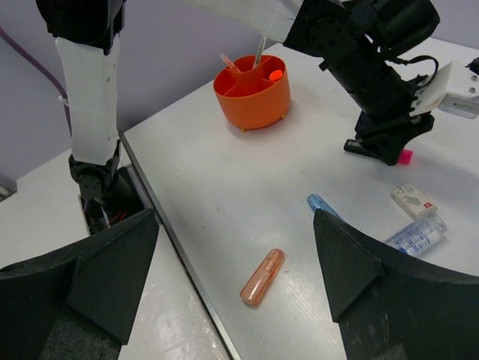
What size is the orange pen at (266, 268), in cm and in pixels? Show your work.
Actual span ≈ 8.4 cm
Edge pixels: (246, 303), (278, 249)
Span in pixels = √((278 - 246)² + (303 - 249)²) = 63 px
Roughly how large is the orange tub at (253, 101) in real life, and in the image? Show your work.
Actual span ≈ 13.4 cm
Edge pixels: (220, 103), (287, 80)
Span in pixels = √((287 - 220)² + (103 - 80)²) = 71 px
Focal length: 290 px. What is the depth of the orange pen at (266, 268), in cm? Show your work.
Distance from the camera = focal length × actual span / span in pixels = 290 × 8.4 / 63 = 38.7 cm
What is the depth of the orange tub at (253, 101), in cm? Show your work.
Distance from the camera = focal length × actual span / span in pixels = 290 × 13.4 / 71 = 54.7 cm
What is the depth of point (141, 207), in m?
0.555
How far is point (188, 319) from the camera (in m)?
0.394
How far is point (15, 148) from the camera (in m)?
0.686
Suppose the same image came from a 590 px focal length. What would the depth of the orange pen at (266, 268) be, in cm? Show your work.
Distance from the camera = focal length × actual span / span in pixels = 590 × 8.4 / 63 = 78.7 cm
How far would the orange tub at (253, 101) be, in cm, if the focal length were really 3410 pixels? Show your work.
Distance from the camera = focal length × actual span / span in pixels = 3410 × 13.4 / 71 = 643.6 cm
